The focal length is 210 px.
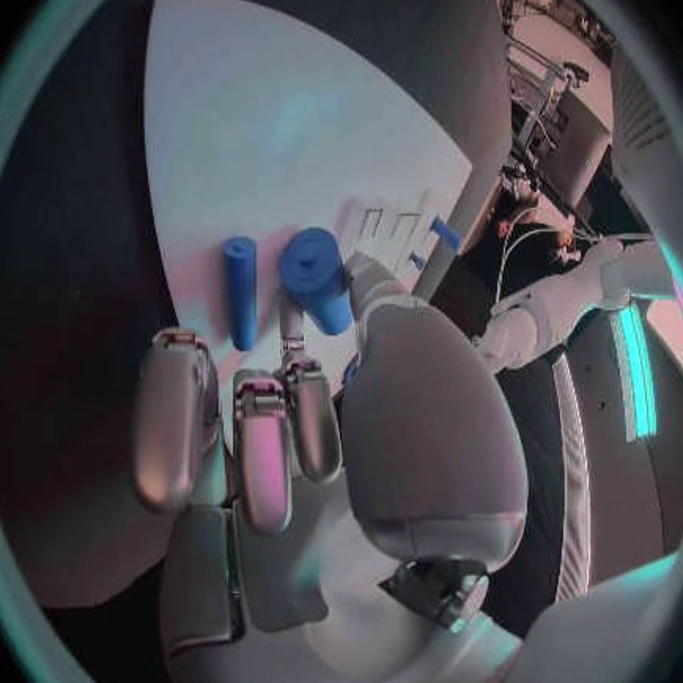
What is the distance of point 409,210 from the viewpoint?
19.5 centimetres

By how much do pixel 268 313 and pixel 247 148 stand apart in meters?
0.08

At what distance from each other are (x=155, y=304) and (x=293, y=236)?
7.7cm

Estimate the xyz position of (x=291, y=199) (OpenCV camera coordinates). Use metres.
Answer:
(-0.025, -0.058, 0.096)

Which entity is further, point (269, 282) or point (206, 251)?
point (269, 282)

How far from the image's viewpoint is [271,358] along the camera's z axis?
16.3 cm

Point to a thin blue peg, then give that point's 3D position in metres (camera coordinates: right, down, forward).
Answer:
(239, 291), at (-0.044, -0.018, 0.086)

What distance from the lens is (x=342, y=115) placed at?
8.4 centimetres

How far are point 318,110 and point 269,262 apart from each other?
6.7 centimetres

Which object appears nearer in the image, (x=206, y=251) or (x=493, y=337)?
(x=206, y=251)

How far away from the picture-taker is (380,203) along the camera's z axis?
154 mm

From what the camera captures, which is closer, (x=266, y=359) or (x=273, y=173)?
(x=273, y=173)

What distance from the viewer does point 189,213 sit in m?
0.06

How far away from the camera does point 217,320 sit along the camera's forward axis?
0.10 metres

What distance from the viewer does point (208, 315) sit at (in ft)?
0.31

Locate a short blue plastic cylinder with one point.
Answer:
[318, 273]

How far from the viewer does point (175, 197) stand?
0.06 meters

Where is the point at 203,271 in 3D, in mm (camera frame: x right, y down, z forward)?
(-62, -25, 81)

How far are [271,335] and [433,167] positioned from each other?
8.09 inches
